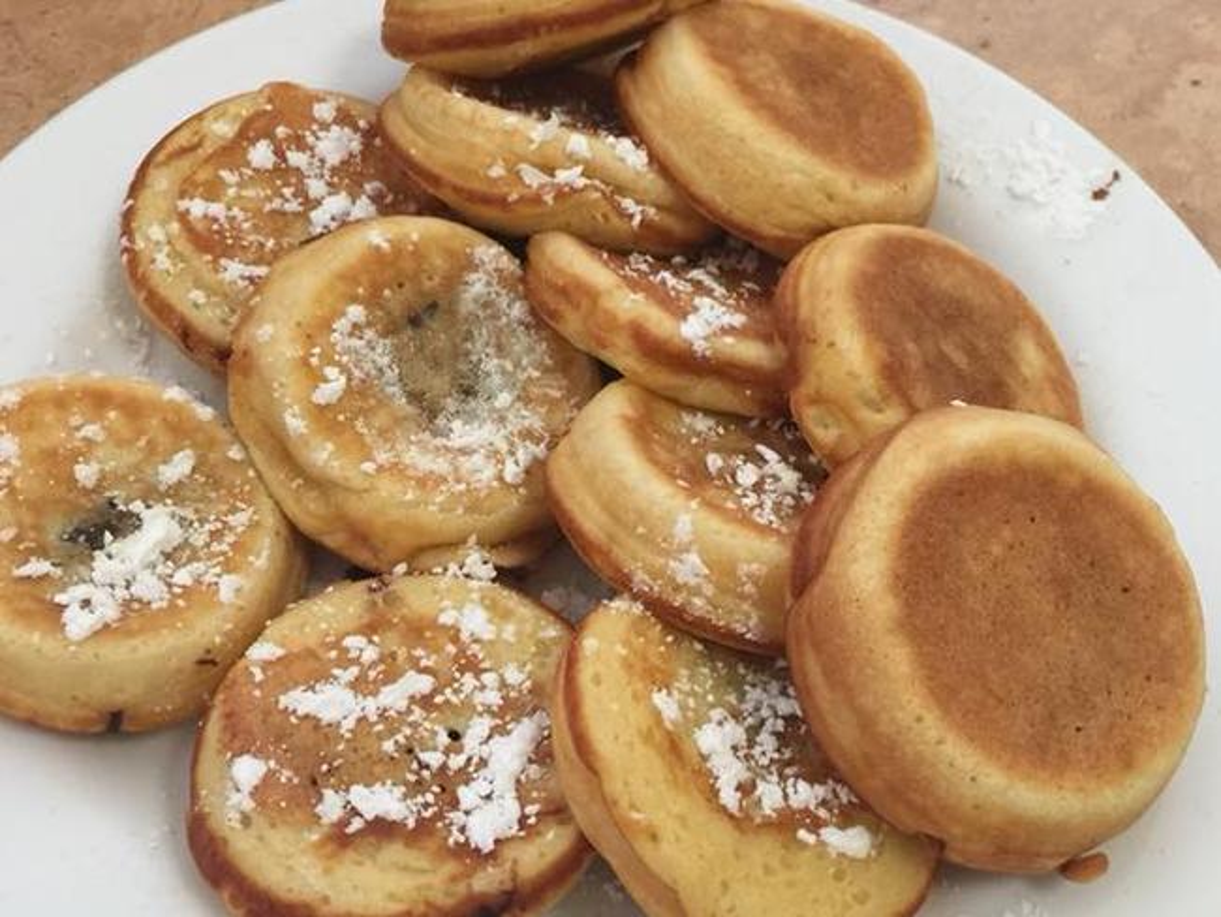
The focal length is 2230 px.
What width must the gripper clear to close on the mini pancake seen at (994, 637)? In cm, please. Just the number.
6.8
